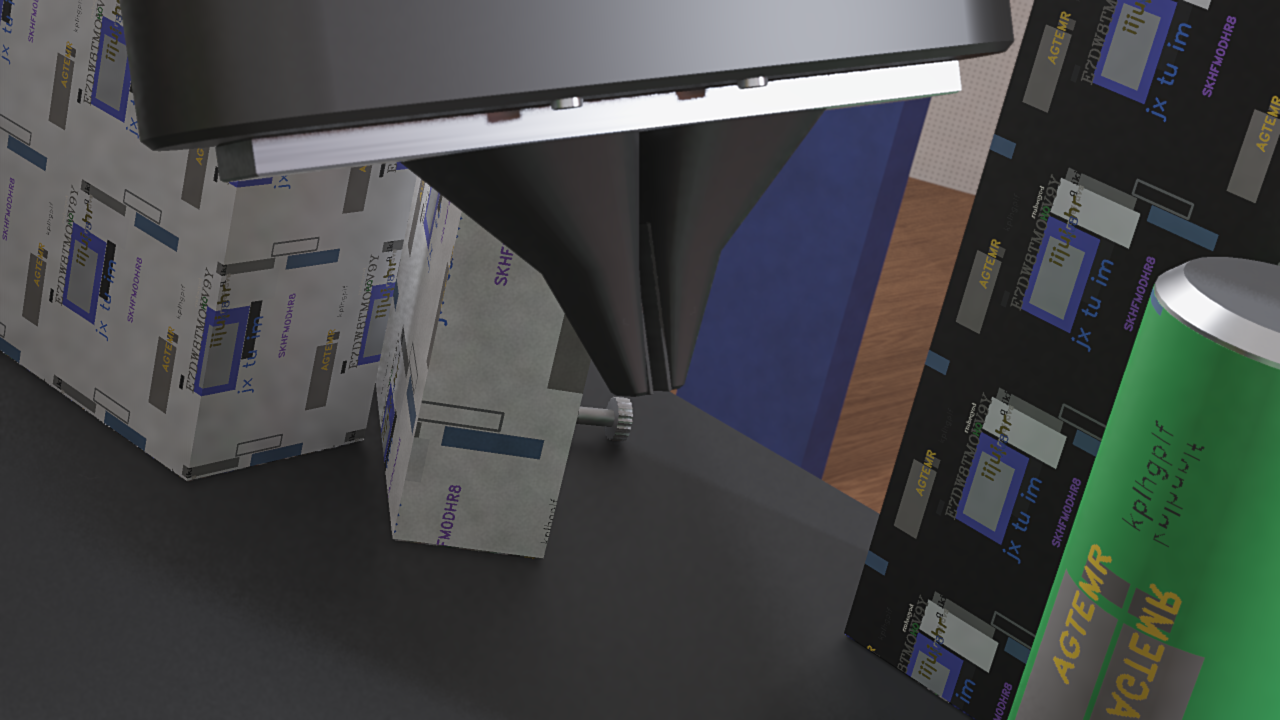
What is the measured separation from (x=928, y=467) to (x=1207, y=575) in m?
0.121

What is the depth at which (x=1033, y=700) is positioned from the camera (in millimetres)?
437

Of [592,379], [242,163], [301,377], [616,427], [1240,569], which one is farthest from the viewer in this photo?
[592,379]

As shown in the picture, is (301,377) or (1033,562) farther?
(301,377)

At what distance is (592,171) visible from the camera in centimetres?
34.6

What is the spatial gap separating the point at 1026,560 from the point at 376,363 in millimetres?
174

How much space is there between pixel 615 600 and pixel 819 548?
0.075m

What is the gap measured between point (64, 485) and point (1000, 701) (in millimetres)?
223

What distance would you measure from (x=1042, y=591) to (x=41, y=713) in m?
0.217

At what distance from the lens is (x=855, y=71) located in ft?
1.247

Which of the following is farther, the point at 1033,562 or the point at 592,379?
the point at 592,379

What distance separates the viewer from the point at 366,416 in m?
0.578

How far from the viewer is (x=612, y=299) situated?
35.8cm

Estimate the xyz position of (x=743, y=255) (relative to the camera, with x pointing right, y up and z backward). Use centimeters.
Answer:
(10.3, 10.4, -222.2)

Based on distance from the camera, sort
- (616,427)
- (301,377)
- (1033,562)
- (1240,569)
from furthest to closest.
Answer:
1. (616,427)
2. (301,377)
3. (1033,562)
4. (1240,569)

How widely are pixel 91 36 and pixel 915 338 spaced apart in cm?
224.4

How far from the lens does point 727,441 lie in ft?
2.088

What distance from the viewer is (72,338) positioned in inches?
22.02

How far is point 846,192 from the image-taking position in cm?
212.7

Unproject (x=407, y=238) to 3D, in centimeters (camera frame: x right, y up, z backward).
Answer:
(-6.2, 3.2, -59.4)

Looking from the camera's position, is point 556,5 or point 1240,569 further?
point 1240,569

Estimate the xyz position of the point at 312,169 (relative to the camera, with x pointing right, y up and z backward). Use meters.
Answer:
(-0.049, 0.028, -0.333)

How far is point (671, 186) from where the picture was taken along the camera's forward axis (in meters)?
0.360
